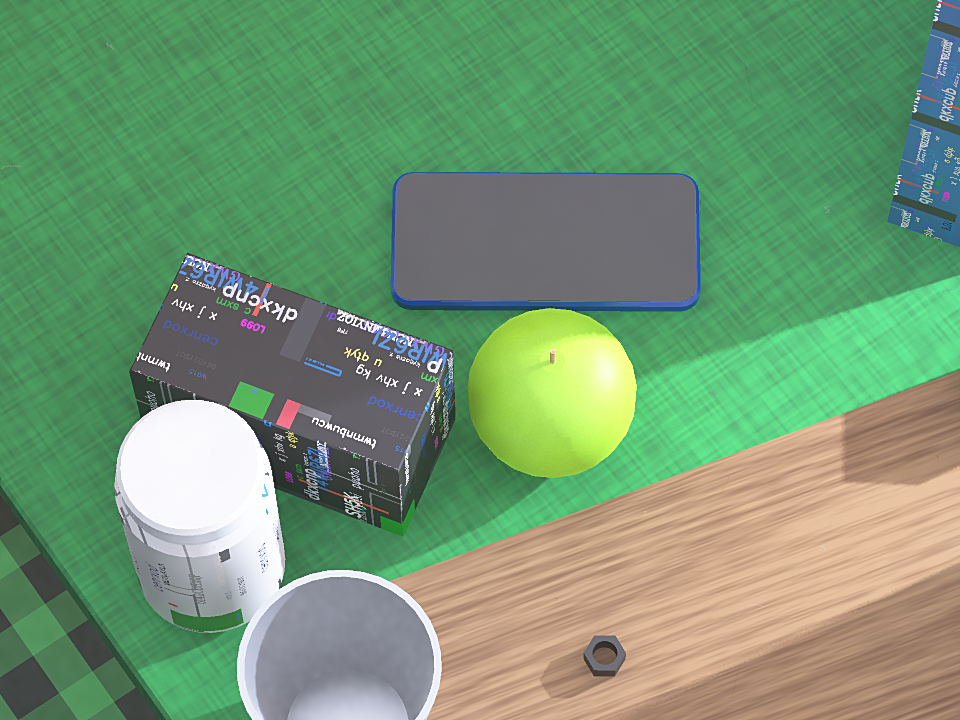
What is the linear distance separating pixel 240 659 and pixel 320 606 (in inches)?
1.96

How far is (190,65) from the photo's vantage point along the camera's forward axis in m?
1.621

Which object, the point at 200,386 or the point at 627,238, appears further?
the point at 627,238

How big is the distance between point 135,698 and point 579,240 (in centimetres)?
71.7

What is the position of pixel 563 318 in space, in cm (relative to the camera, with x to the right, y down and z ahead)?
(3.7, -1.8, 149.7)

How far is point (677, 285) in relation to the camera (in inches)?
61.53

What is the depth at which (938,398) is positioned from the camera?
5.075 feet

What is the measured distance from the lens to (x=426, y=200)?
1.582 metres

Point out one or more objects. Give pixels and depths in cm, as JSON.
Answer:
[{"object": "jar", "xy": [200, 515], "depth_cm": 139.9}, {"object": "box", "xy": [305, 388], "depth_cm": 146.8}]

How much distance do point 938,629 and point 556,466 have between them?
18.3 cm

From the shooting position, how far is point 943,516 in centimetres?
152.4

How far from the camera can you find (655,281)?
1564mm

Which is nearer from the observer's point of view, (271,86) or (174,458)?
(174,458)

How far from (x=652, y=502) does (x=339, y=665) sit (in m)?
0.159

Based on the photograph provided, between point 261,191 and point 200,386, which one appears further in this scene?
point 261,191

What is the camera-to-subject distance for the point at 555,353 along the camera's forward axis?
1.472 metres

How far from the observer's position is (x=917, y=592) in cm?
150.9

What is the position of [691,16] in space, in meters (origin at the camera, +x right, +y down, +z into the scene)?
(0.101, -0.164, 1.630)
